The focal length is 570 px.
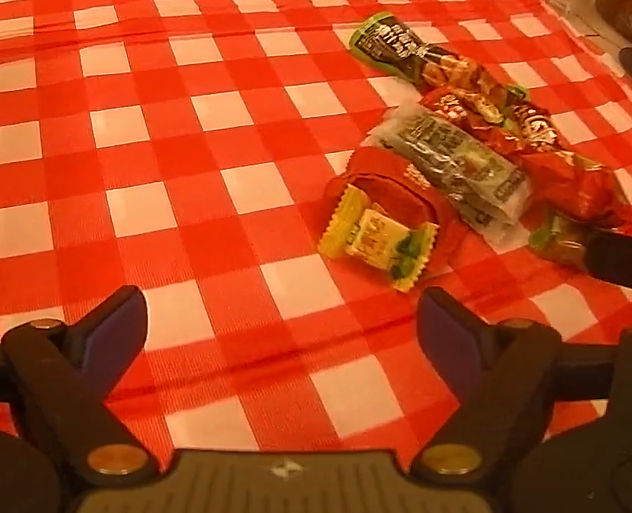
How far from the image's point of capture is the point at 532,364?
0.088 metres

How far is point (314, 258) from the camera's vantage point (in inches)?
9.80

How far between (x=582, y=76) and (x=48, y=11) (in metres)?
0.394

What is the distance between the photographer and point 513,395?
0.260ft

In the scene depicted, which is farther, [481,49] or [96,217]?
[481,49]

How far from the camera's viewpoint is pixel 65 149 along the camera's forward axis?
0.844ft

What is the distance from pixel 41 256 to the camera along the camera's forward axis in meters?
0.221

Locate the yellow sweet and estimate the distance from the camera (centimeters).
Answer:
[377, 240], 24.2 centimeters

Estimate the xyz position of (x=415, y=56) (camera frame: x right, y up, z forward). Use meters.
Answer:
(0.062, 0.121, 0.332)

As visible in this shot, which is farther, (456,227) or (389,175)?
(456,227)

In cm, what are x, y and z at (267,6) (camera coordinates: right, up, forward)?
(-3.3, 17.1, 36.5)

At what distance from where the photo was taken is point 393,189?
0.249 m

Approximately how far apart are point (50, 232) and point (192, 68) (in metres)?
0.136

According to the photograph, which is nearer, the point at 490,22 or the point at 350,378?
the point at 350,378

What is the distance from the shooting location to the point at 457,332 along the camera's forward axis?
11.8cm

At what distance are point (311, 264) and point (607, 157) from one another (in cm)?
22.4

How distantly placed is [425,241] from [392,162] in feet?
0.139

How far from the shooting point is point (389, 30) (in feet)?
1.120
